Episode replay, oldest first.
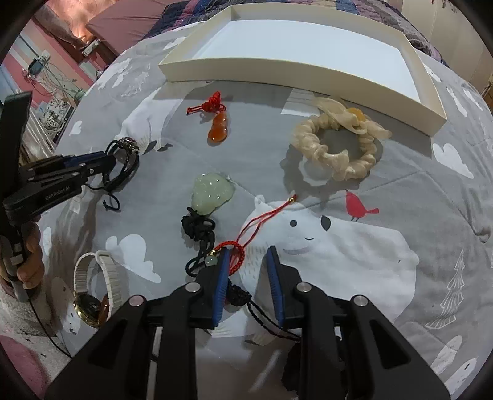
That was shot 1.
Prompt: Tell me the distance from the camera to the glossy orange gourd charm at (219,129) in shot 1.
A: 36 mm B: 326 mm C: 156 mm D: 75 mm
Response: C: 156 mm

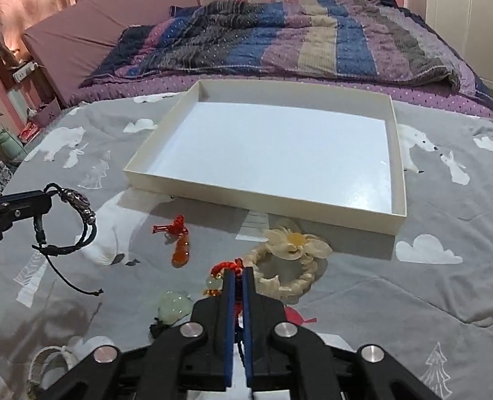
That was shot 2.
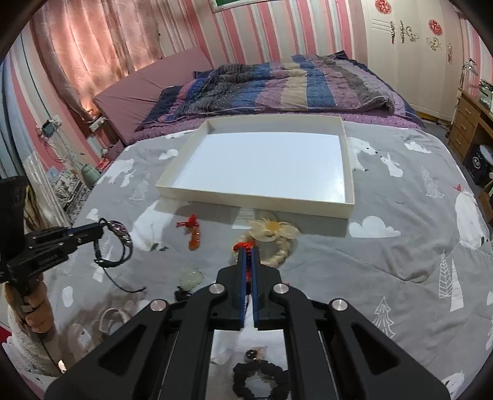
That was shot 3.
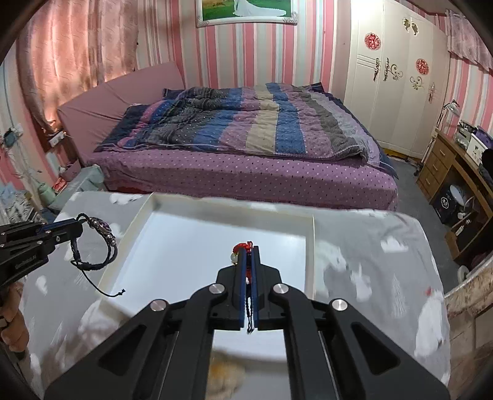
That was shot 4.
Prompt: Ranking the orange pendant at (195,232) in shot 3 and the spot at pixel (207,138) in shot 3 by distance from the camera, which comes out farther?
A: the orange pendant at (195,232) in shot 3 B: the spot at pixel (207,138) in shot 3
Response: B: the spot at pixel (207,138) in shot 3

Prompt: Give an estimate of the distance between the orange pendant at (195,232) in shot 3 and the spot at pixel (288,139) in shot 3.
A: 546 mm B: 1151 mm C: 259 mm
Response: C: 259 mm

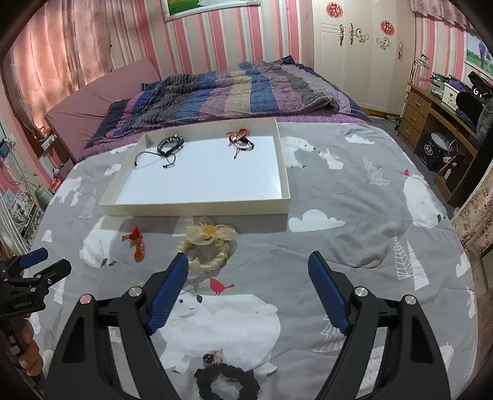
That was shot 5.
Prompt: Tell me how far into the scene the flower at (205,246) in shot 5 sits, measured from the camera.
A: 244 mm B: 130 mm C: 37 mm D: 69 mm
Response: A: 244 mm

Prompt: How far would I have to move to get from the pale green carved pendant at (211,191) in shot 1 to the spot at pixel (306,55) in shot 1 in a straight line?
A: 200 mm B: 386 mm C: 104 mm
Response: A: 200 mm

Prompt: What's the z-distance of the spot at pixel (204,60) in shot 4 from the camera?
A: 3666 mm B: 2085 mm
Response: B: 2085 mm

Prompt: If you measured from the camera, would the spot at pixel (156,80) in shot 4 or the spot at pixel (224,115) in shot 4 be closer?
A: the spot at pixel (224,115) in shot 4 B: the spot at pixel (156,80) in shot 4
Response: A: the spot at pixel (224,115) in shot 4

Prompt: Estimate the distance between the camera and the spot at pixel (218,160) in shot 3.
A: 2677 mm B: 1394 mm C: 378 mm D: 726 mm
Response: C: 378 mm

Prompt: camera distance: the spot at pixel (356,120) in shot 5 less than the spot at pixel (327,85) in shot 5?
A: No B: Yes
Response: B: Yes

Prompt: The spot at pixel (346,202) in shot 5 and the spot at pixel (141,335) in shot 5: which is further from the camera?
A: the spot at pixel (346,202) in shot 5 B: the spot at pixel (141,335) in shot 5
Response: A: the spot at pixel (346,202) in shot 5

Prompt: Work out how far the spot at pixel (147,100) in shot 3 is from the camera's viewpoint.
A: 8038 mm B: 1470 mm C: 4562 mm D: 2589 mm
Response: B: 1470 mm

